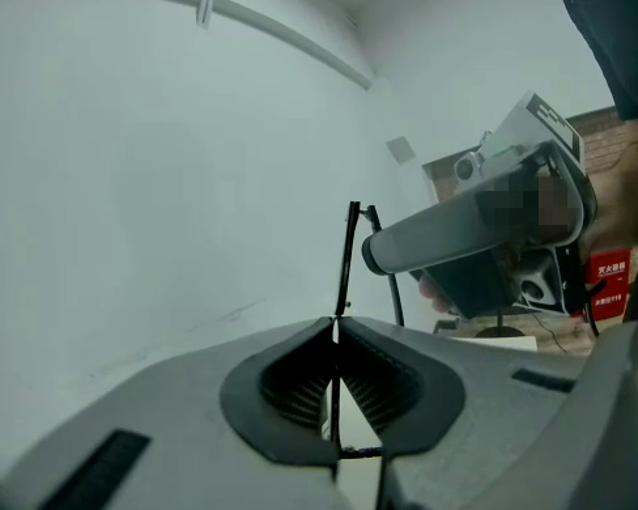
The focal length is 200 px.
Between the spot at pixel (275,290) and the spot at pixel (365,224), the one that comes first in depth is the spot at pixel (275,290).
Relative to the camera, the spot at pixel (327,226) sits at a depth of 729 millimetres.
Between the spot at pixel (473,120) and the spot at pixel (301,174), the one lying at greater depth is the spot at pixel (473,120).
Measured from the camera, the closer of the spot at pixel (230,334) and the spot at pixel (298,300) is the spot at pixel (230,334).
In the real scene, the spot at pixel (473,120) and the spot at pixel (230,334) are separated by 1795 millimetres, point to point.
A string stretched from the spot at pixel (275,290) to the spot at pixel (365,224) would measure 555 millimetres.
